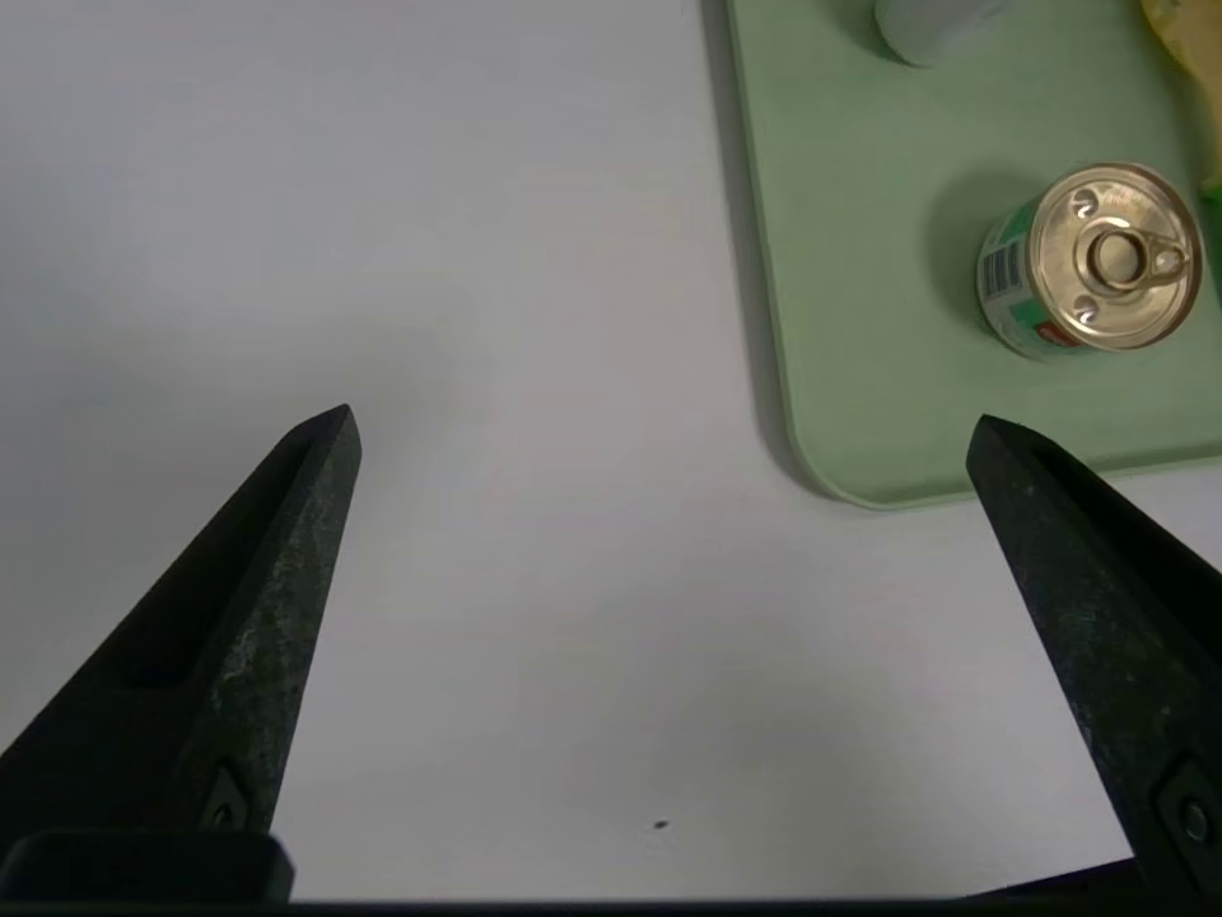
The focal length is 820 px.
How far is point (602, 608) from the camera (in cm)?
28.0
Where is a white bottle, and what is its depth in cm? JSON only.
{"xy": [919, 36], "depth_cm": 29.1}
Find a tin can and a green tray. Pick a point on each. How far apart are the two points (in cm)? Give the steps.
Tin can: pixel (1094, 252), depth ≈ 27.6 cm
Green tray: pixel (901, 150), depth ≈ 30.6 cm
Offset in the image plane ≈ 7.1 cm
Depth offset = 30.6 - 27.6 = 3.0 cm
Total distance = √(offset in the image plane² + depth offset²) = √(7.1² + 3.0²) = 7.7 cm
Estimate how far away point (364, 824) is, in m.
0.264
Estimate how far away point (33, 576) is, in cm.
25.4
